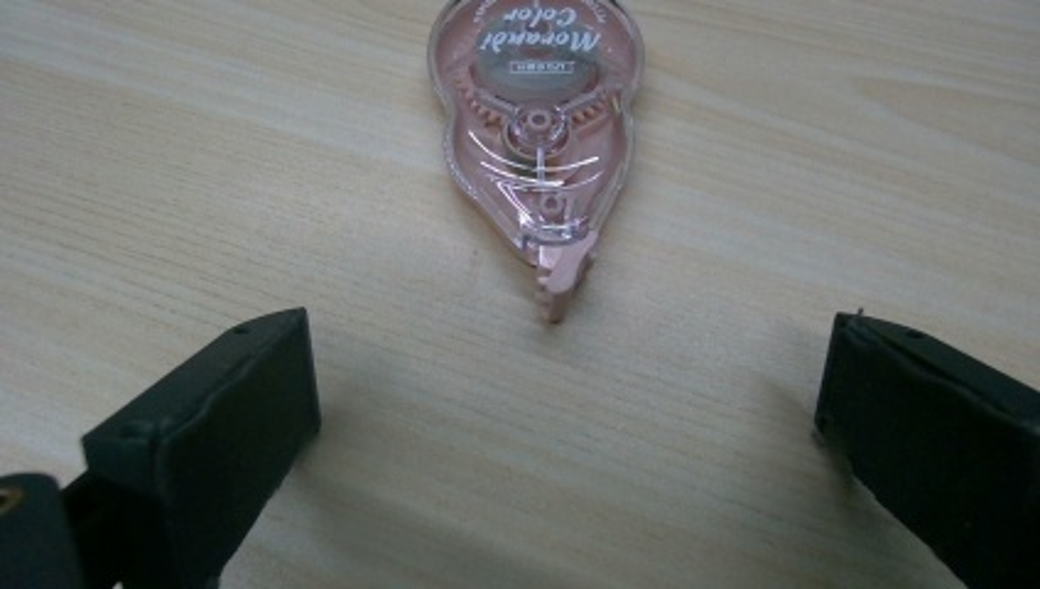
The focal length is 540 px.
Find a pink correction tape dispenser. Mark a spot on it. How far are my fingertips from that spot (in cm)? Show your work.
Where the fingertips would meet: at (561, 325), depth ≈ 11.2 cm
Pink correction tape dispenser: at (535, 62), depth ≈ 12.3 cm
Forward = object depth - fingertip depth = 12.3 - 11.2 = 1.1 cm
Right of the fingertips ≈ -0.5 cm
Down from the fingertips ≈ -6.0 cm
Total distance = √(forward² + right² + down²) = √(1.1² + (-0.5)² + (-6.0)²) = 6.1 cm
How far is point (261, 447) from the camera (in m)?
0.069
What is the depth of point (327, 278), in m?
0.113
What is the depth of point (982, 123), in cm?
13.4
